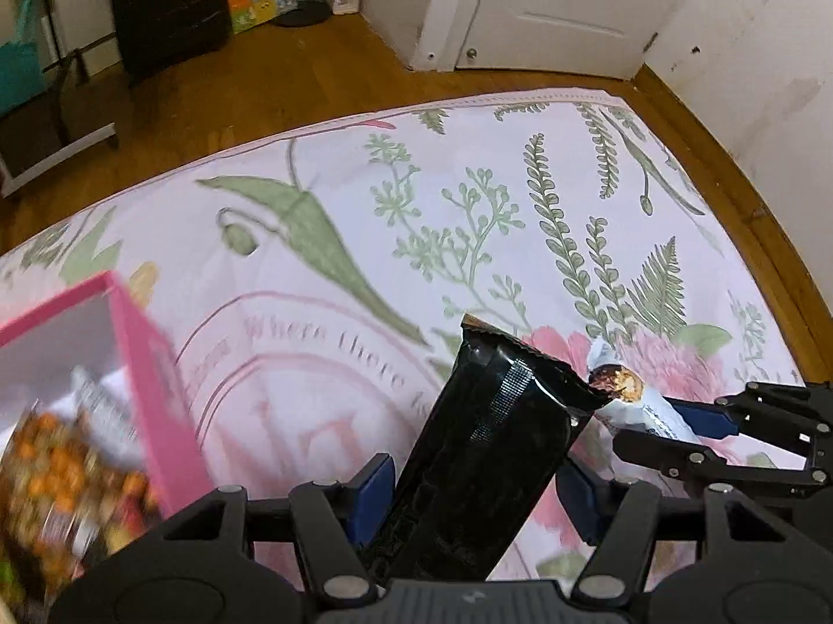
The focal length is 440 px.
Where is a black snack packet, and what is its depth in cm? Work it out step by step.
Location: (490, 441)
Edge pixels: (415, 445), (537, 501)
Size in pixels = sqrt((537 - 415)^2 + (501 - 445)^2) = 134 px
True size: about 4.5 cm
Distance from the camera = focal length * true size / size in pixels = 440 * 4.5 / 134 = 14.8 cm
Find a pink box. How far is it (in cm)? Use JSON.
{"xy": [157, 384], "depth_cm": 19.2}
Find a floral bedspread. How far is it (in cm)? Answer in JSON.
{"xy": [361, 245], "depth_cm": 32.6}
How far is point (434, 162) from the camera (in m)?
0.382
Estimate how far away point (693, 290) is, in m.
0.404
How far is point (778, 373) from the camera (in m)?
0.413
